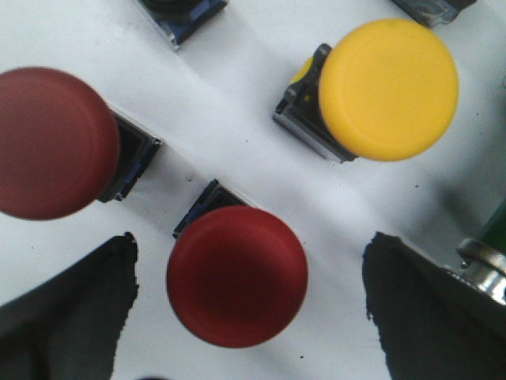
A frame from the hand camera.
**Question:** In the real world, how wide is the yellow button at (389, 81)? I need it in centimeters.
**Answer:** 3.8

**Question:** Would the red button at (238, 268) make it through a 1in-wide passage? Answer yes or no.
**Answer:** No

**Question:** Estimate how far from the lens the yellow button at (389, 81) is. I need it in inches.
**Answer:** 4.1

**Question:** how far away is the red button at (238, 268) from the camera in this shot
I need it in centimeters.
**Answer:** 10.3

